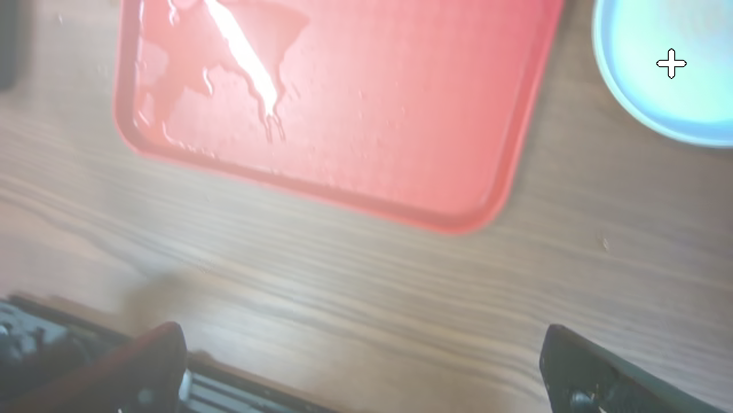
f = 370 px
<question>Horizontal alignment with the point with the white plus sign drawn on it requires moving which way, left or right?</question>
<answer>Right</answer>
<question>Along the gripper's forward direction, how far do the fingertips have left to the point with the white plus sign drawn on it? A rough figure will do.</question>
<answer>23 cm</answer>
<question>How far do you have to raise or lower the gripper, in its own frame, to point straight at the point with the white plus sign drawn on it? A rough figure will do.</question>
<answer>Up by 5 cm</answer>
